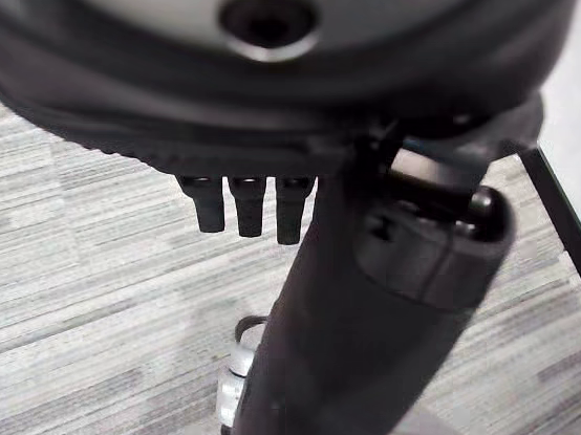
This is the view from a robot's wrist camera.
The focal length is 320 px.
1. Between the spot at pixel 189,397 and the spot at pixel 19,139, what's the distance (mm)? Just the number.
595
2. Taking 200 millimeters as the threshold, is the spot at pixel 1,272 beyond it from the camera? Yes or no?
Yes
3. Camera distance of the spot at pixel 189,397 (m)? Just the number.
0.542
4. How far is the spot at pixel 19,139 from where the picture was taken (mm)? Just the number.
623
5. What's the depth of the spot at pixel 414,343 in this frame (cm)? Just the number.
6.5
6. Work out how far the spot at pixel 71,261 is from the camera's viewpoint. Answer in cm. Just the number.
57.7
